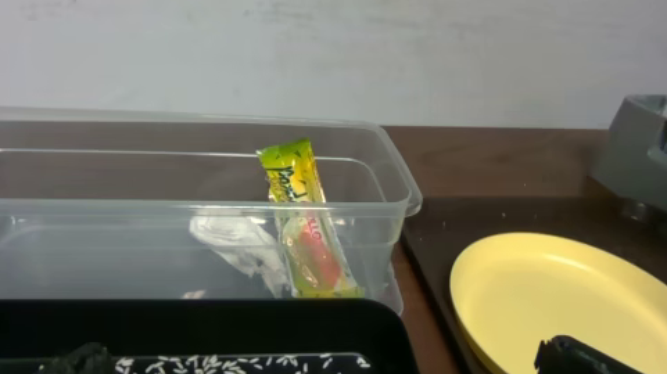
(1) quick check: the point at (99,135) or the point at (397,118) closer to cam?
Solution: point at (99,135)
(2) depth from camera for the point at (319,180)
[centimetres]
Solution: 35
(3) how far is the point at (99,135) from the point at (397,118) in real life
[centimetres]
Solution: 40
(4) Estimate depth: the point at (4,76). [centimetres]
Solution: 52
